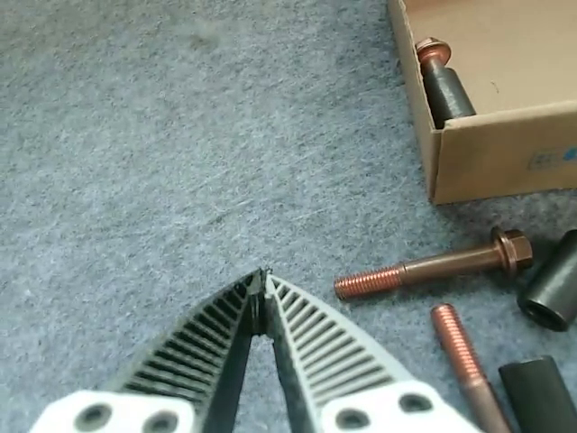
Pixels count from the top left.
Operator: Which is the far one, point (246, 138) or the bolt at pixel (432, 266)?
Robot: Point (246, 138)
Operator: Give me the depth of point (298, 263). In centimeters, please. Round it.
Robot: 19 cm
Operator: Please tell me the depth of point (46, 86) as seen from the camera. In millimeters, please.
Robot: 318 mm
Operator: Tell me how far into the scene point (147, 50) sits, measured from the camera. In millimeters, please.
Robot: 302 mm
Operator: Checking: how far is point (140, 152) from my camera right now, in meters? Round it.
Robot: 0.25 m
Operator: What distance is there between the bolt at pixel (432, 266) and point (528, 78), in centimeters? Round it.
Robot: 11 cm
